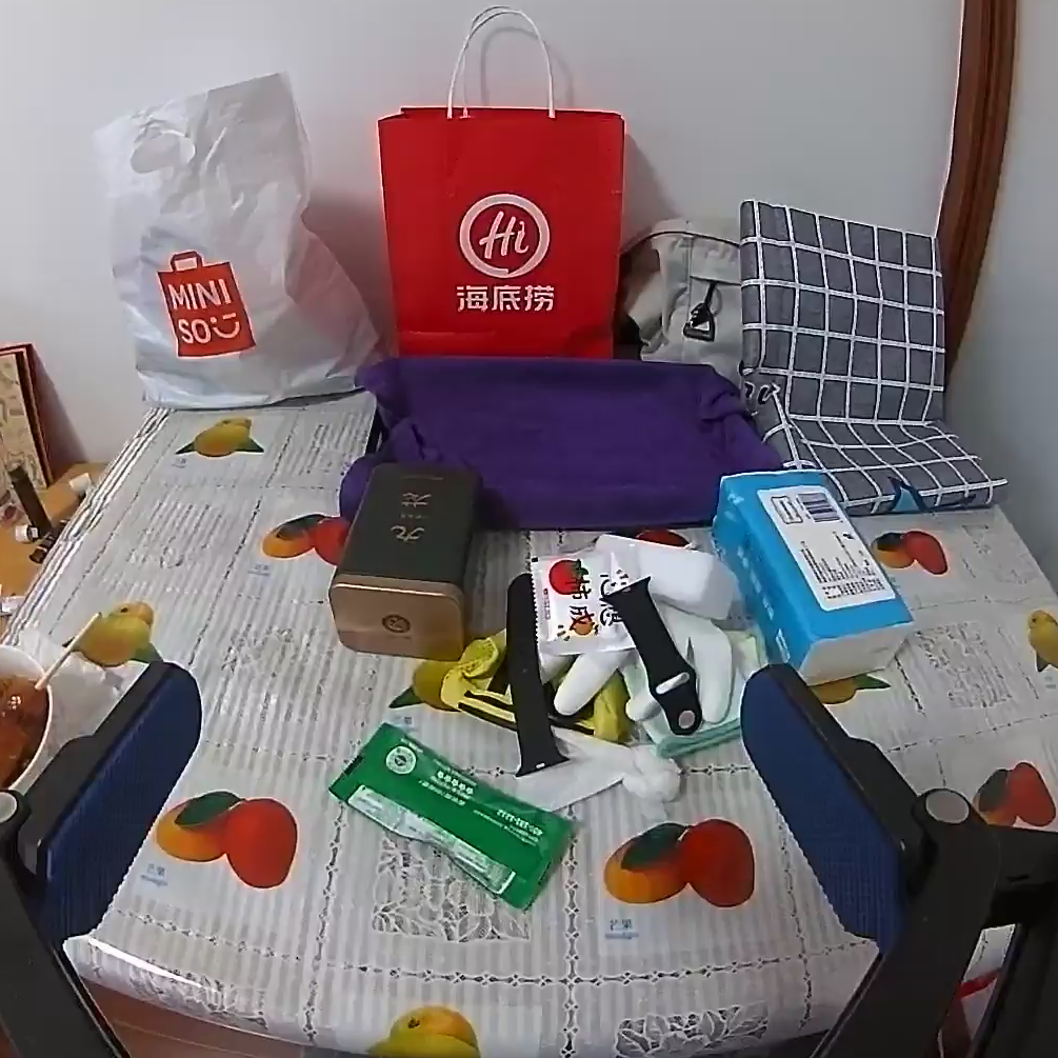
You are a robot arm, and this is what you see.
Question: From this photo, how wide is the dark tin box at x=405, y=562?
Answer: Approx. 7.8 centimetres.

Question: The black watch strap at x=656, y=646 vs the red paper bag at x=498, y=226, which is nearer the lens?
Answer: The black watch strap.

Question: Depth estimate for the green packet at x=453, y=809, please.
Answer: Approx. 31.5 centimetres.

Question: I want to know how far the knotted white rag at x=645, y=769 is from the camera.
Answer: Approx. 31.4 centimetres.

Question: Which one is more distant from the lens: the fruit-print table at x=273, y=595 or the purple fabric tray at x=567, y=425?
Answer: The purple fabric tray.

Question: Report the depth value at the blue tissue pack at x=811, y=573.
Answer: Approx. 37.1 centimetres.

